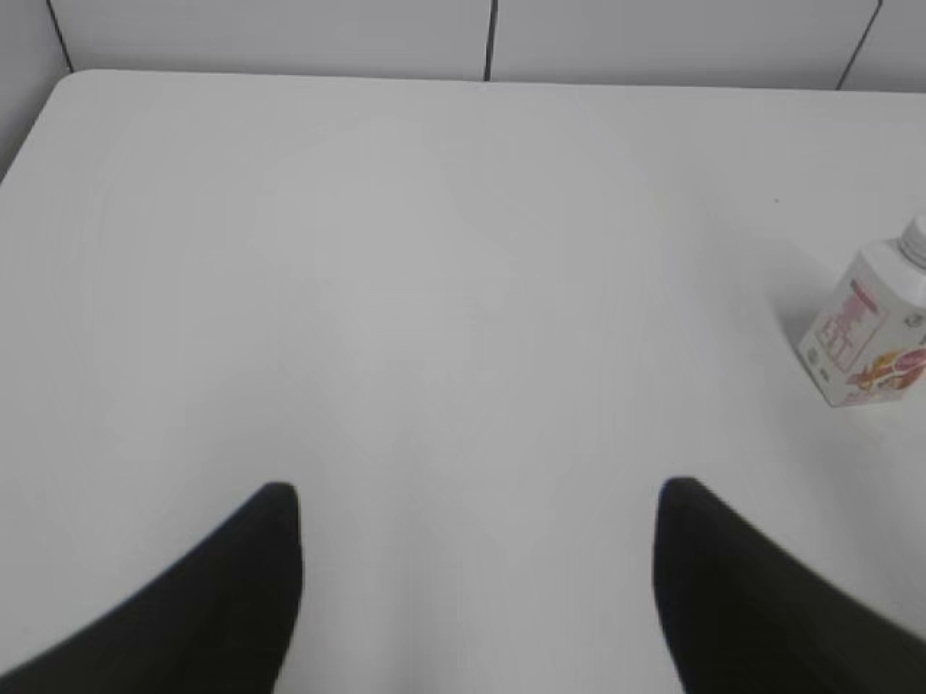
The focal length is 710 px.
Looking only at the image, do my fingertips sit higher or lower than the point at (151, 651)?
higher
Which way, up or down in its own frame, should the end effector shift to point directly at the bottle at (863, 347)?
down
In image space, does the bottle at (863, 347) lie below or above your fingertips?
above
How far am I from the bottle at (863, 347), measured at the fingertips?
33 centimeters
